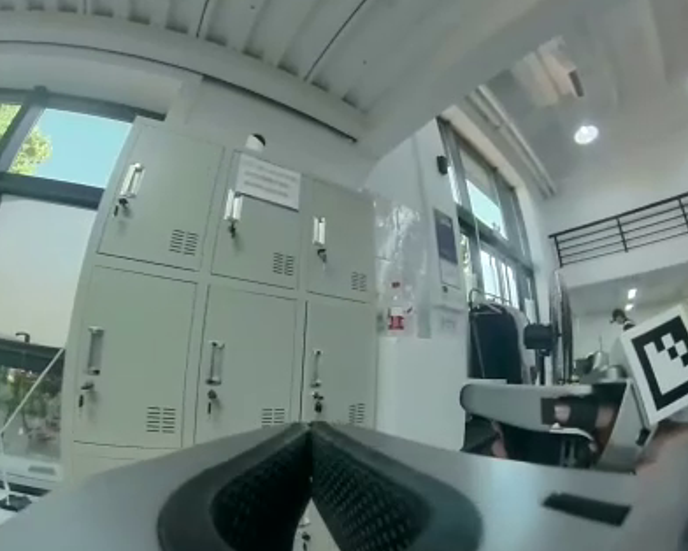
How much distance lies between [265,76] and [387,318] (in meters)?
1.557

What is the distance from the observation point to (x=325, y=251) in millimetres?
882

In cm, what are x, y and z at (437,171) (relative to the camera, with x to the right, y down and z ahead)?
(93.5, -103.4, 252.7)

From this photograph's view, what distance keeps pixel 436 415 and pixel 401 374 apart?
0.279 m

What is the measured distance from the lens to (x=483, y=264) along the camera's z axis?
131.78 inches

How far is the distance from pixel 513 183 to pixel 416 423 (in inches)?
236.27

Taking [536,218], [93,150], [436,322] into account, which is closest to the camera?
[93,150]

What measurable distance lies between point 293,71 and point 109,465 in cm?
209.1

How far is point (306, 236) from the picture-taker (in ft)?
2.789

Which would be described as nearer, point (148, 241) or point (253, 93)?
point (148, 241)

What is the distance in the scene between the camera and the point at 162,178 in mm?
611

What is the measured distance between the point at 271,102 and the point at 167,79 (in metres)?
0.637

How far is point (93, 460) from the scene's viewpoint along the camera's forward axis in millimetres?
349

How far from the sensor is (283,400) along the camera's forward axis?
0.668 m

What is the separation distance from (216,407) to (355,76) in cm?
195.7

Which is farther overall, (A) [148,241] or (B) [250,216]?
(B) [250,216]

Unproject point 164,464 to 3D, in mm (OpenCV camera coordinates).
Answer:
(-54, 58, 58)

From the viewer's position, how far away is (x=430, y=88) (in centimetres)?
135.5

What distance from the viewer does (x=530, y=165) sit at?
490.2 cm

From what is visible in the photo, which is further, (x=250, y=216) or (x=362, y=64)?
(x=362, y=64)

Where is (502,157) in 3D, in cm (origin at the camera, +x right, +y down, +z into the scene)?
(301.9, -225.5, 454.9)

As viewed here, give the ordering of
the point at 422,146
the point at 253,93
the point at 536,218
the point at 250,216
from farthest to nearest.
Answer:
1. the point at 536,218
2. the point at 422,146
3. the point at 253,93
4. the point at 250,216

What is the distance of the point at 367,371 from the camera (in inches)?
34.20
